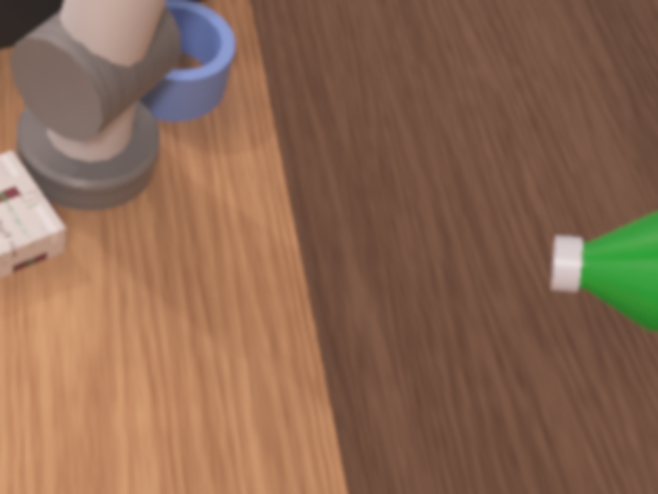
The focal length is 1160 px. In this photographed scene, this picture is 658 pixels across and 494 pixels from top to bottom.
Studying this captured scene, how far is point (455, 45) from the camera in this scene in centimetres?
216.8

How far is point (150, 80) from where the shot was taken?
32.29 inches

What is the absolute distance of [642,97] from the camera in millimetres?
2186

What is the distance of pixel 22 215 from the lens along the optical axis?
2.696 feet
